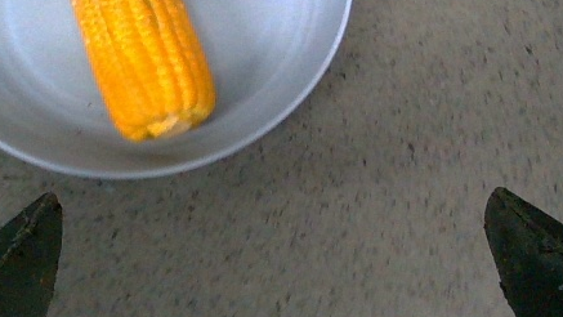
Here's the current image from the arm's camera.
Q1. if the hand moves 30cm straight ahead, does it still fall short of the corn at (147,61)
Answer in JSON.
A1. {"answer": false}

Q2. gripper has to go right for the corn at (147,61)? Answer in JSON.
A2. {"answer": false}

